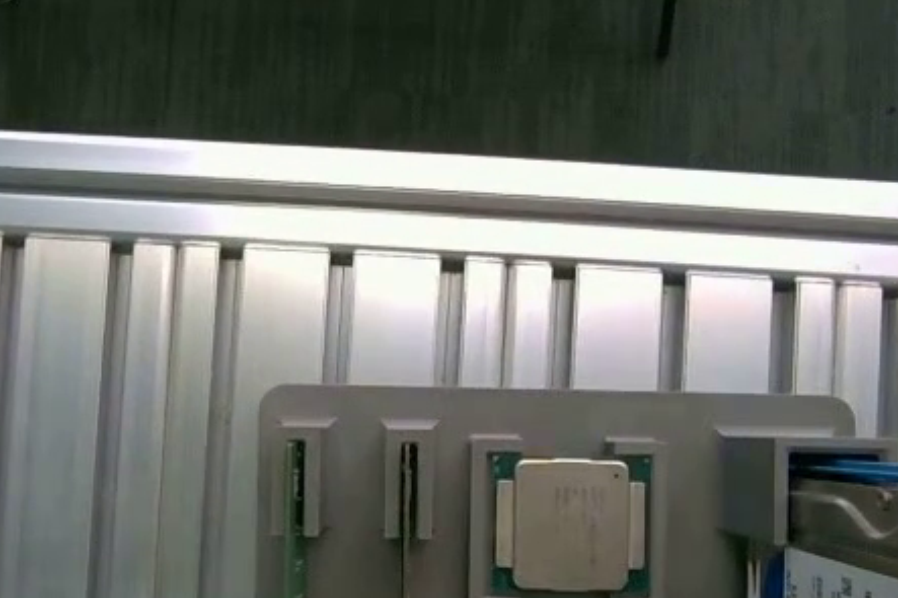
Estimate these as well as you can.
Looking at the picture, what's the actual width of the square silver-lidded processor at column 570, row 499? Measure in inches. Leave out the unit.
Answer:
1.5
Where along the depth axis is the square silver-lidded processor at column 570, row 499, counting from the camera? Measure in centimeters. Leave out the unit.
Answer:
26.3
